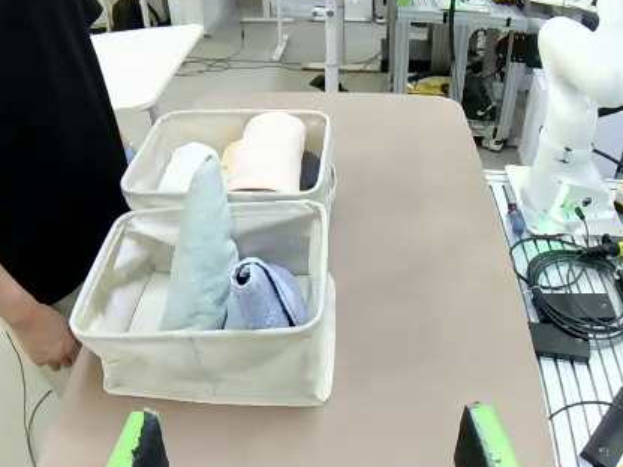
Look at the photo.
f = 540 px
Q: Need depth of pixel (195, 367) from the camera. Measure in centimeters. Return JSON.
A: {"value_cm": 55.8}
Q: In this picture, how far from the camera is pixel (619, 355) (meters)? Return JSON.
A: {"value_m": 0.804}
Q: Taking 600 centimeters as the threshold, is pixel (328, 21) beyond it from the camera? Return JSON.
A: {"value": false}
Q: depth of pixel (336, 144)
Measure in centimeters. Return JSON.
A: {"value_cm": 102.7}
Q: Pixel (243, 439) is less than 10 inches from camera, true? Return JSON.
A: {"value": false}
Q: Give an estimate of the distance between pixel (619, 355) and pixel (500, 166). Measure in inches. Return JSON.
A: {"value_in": 75.2}
